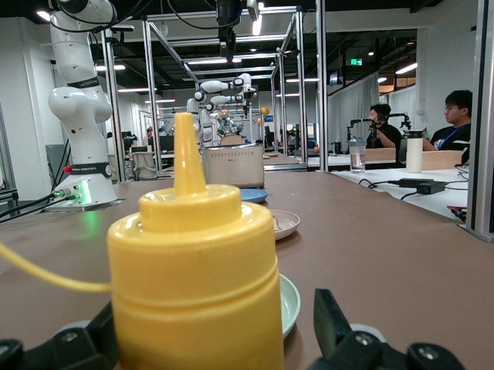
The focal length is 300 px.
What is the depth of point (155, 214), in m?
0.09
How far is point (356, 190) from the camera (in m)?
1.08
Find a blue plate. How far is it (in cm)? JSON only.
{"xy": [255, 196], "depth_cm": 98.6}
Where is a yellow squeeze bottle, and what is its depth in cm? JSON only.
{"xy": [196, 298], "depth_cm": 8.7}
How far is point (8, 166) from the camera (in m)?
1.65
